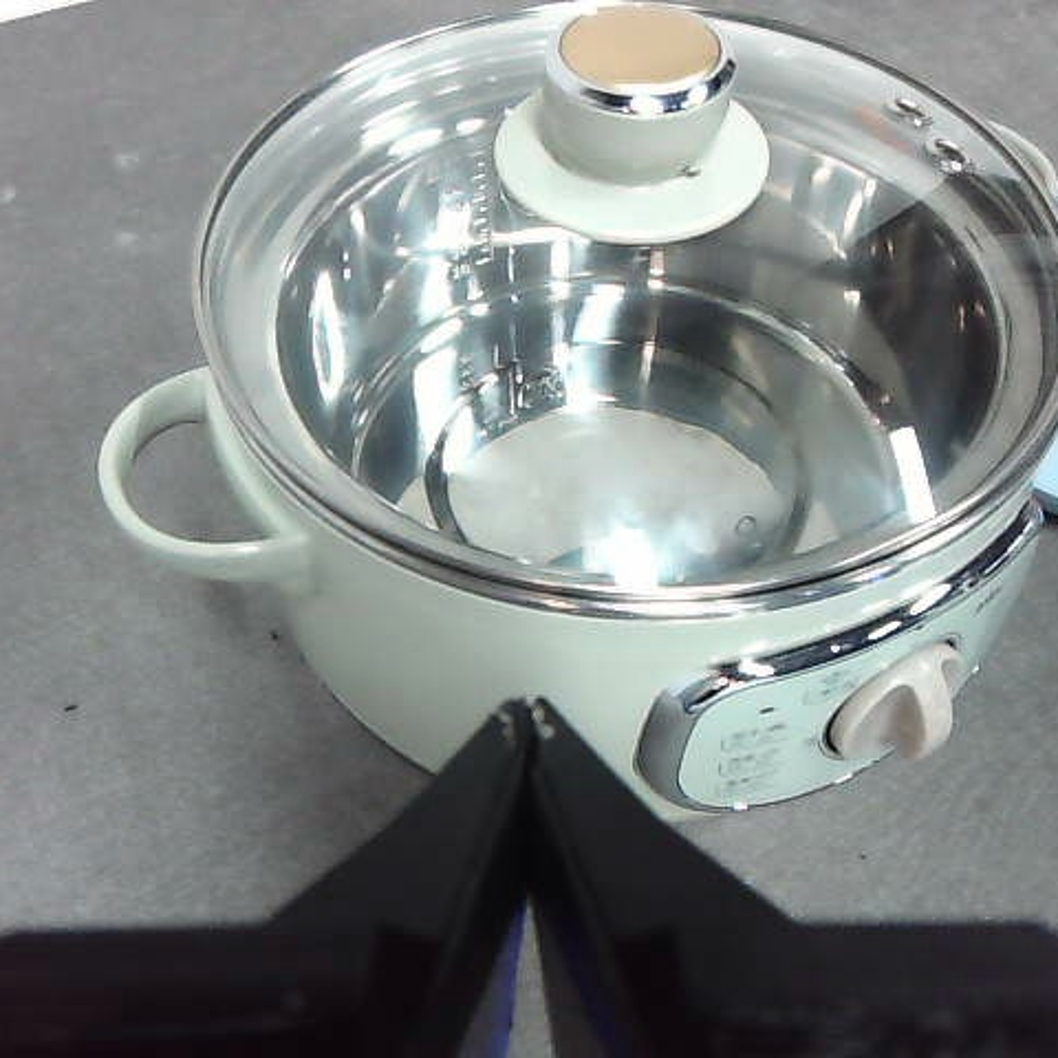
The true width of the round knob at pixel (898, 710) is 37 mm.
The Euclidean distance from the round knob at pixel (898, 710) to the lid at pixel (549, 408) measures 164 mm.
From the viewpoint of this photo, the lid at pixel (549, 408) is 360 mm away.
